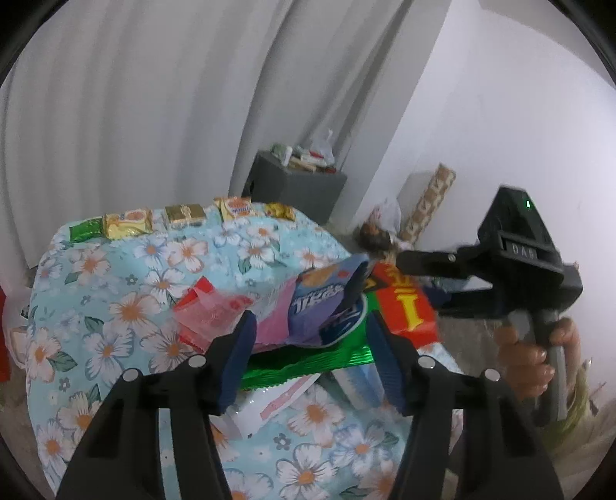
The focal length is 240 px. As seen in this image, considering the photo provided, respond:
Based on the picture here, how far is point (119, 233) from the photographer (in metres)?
0.293

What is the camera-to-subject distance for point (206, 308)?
0.791 ft

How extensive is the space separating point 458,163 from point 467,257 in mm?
1953

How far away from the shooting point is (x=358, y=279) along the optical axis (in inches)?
6.66

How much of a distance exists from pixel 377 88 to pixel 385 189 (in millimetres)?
802

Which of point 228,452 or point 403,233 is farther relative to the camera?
point 403,233

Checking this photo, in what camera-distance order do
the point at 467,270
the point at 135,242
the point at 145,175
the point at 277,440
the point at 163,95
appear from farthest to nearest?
the point at 145,175 > the point at 163,95 > the point at 135,242 > the point at 277,440 > the point at 467,270

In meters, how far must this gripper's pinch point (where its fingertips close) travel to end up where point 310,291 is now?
0.048

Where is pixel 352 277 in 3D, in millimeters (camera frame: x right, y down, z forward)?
(33, 13, 175)

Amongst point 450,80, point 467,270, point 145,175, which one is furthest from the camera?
point 450,80

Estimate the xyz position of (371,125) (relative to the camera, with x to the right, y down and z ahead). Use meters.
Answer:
(0.444, -0.928, 1.429)

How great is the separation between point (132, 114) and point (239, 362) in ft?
3.524

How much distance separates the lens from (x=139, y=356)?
0.186m

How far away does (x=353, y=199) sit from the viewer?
1.670 metres

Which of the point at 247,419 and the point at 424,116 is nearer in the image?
the point at 247,419

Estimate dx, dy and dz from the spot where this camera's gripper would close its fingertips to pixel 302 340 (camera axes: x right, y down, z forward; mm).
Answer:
(-3, 13, 2)

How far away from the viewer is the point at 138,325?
0.688 feet

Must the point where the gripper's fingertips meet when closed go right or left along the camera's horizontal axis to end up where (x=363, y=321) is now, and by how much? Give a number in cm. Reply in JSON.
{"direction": "right", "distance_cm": 3.3}

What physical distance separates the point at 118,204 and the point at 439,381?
1.241 meters

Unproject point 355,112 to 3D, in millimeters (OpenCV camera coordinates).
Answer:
(349, -1072, 1481)

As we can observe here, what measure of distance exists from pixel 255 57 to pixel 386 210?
56.86 inches

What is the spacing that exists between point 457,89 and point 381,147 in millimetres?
1043

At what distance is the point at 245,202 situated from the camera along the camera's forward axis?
0.509 m

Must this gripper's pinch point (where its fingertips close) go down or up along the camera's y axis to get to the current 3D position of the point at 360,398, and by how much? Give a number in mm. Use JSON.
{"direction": "down", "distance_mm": 110}

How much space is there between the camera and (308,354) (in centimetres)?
13.3

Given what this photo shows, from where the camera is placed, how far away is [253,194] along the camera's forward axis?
1346 mm
